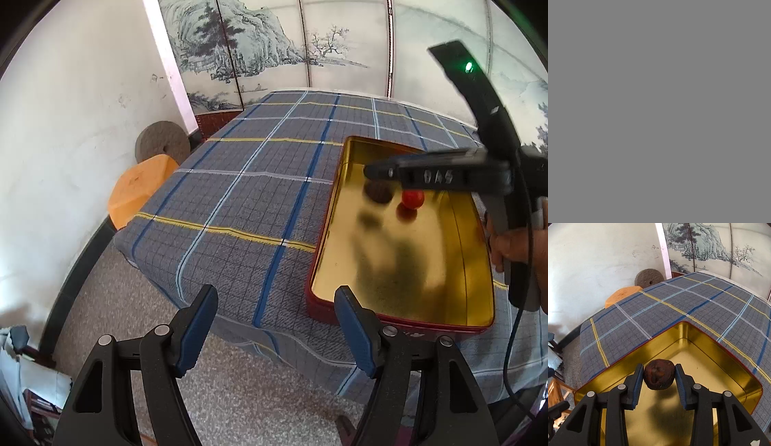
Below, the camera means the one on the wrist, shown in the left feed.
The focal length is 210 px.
Q: does point (241, 120) sit closer to the lens than the painted landscape screen near (274, 52) does
A: Yes.
Q: does the plaid cloth near (247, 192) sit closer to the lens than point (188, 90) does
A: Yes.
Q: does point (381, 310) sit closer to the lens than point (428, 165) does
A: No.
